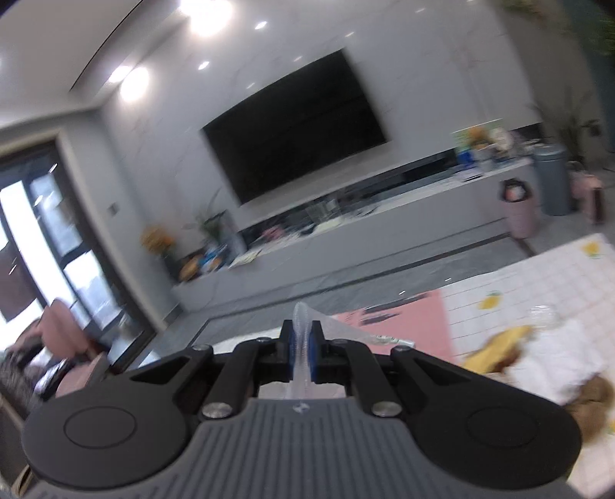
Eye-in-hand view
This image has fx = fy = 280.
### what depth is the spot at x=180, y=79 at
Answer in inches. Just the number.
73.7

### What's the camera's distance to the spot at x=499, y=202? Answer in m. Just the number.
1.481

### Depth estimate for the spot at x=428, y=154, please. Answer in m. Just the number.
1.736

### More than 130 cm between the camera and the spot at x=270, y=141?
yep

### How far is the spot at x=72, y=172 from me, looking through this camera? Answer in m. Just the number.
1.941

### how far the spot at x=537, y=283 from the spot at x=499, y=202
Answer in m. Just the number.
1.289

